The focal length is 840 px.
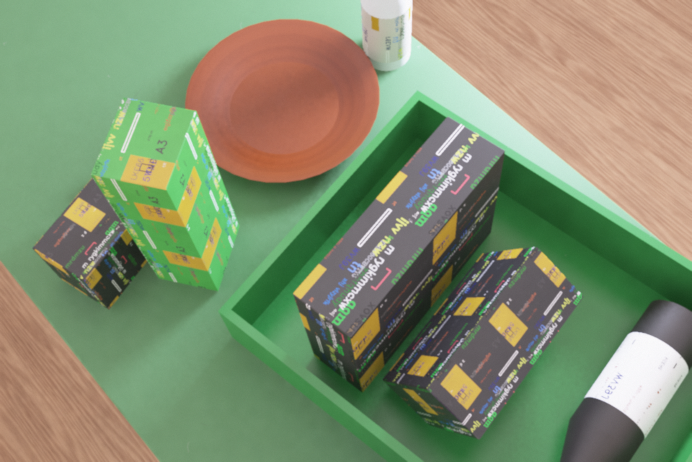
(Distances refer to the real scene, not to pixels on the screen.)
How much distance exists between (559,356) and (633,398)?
0.094m

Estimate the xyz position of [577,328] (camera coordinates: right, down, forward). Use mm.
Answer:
(223, 94, 813)

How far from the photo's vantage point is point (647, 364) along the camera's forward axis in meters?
0.734

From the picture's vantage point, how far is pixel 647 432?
72.8 cm

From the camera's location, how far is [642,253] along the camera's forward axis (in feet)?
2.588

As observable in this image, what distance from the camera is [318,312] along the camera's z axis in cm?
66.7

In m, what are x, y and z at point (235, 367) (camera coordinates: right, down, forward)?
(-0.107, 0.132, 0.816)

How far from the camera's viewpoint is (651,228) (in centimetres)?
162.0

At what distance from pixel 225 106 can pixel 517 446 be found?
47.6 centimetres

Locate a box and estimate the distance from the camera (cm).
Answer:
(168, 192), 66.0 cm

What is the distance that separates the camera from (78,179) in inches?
36.04

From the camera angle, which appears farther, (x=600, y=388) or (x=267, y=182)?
(x=267, y=182)

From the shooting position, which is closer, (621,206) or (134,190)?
(134,190)

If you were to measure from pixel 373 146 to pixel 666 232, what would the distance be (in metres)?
0.986

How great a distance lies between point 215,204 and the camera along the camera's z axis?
2.579 ft

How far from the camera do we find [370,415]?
78.7cm

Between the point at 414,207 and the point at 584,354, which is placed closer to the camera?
the point at 414,207

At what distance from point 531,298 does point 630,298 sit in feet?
0.507
